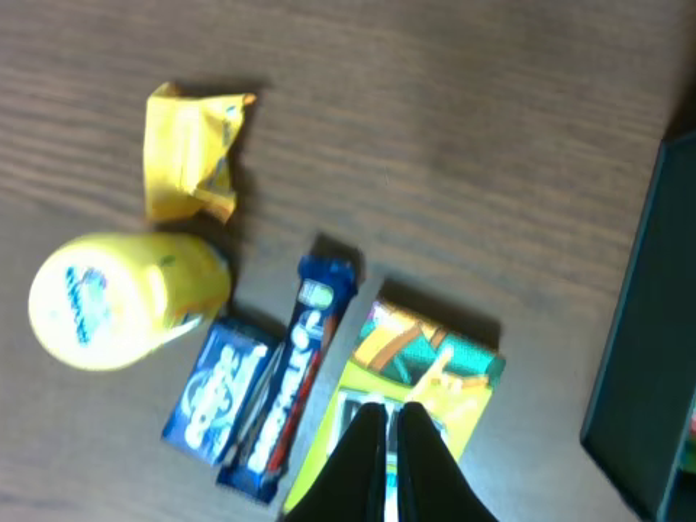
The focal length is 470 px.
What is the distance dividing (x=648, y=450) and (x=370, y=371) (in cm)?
13.7

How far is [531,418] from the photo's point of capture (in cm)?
26.9

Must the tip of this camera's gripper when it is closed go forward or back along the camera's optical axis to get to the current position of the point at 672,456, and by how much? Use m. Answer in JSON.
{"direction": "forward", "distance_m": 0.090}

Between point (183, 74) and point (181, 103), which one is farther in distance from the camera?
point (183, 74)

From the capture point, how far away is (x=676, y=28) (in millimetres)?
245

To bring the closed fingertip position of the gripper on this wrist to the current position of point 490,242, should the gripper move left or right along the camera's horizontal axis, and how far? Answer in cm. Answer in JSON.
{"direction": "right", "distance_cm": 7.5}

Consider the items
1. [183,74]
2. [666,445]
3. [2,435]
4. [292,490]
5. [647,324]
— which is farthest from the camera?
[2,435]

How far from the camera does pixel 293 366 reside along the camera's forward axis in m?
0.258

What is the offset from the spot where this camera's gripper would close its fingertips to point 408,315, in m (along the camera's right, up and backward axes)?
(0.026, 0.004, -0.159)

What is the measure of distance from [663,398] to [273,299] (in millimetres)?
209

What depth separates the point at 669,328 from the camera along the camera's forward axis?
20.7cm

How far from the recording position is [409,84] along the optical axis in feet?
0.878

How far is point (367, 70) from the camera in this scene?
27.1 cm

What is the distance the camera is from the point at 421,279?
0.896ft

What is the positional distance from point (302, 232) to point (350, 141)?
0.060 m

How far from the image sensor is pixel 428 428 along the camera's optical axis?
79 mm

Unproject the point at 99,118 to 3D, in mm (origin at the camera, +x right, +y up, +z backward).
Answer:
(-148, 86, -295)

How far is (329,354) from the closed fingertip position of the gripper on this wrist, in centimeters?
19.0

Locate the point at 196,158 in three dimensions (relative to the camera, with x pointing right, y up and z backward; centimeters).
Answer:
(-7.7, 5.3, -24.9)

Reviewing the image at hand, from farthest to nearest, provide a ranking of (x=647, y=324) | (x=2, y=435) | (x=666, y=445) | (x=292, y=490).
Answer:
(x=2, y=435) → (x=292, y=490) → (x=647, y=324) → (x=666, y=445)

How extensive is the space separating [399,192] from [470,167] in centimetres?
4.3

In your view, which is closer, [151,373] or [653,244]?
[653,244]

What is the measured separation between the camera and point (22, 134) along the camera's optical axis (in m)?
0.302

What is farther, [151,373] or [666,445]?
[151,373]

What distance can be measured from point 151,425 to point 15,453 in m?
0.093

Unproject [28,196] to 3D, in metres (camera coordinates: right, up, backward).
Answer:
(-0.195, 0.040, -0.304)

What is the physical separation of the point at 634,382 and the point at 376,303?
5.45 inches
